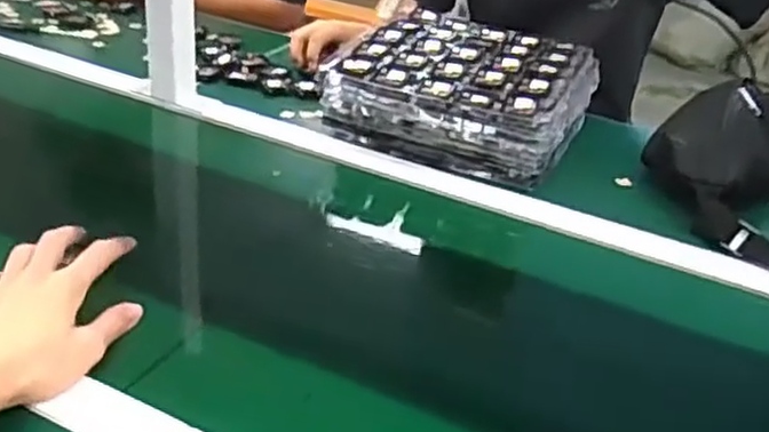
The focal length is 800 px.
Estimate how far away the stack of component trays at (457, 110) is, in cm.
100.0
